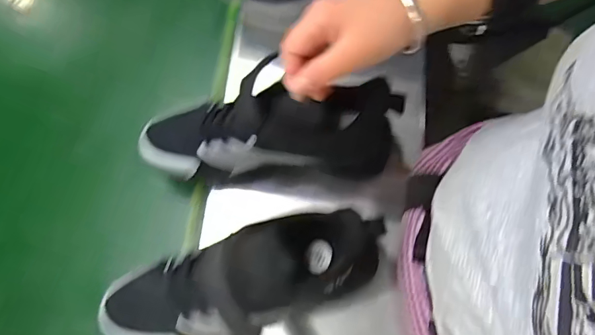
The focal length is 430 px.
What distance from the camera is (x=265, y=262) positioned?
38.3 cm

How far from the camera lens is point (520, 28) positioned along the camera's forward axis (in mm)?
342

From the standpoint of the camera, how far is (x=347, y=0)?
1.003ft

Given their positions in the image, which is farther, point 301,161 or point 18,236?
point 18,236

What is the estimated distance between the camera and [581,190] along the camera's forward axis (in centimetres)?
19.8

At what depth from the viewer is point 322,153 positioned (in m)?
0.438

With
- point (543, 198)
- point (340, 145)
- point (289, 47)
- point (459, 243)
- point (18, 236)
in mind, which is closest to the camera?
point (543, 198)

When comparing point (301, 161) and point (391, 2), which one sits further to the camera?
point (301, 161)

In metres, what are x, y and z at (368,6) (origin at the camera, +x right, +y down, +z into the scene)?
(0.050, -0.113, 0.303)

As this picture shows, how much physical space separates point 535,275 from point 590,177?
5.3 centimetres

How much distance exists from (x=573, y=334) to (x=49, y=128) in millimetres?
544

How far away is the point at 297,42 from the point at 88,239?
1.228 ft

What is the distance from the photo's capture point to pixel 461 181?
12.05 inches

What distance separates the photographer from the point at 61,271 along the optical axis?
1.653ft

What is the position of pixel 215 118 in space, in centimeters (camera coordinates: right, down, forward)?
(-8.4, -5.0, 44.3)

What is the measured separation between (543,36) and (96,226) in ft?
1.684

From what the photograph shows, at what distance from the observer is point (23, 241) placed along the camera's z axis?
50.3cm

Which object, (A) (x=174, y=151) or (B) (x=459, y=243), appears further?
(A) (x=174, y=151)

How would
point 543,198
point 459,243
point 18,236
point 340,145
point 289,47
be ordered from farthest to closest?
point 18,236 → point 340,145 → point 289,47 → point 459,243 → point 543,198

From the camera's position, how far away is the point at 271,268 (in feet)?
1.255

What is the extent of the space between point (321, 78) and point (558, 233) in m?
0.182

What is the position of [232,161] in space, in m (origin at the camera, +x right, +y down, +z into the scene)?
(-0.064, -0.006, 0.429)

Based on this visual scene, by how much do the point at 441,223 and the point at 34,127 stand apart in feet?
1.575
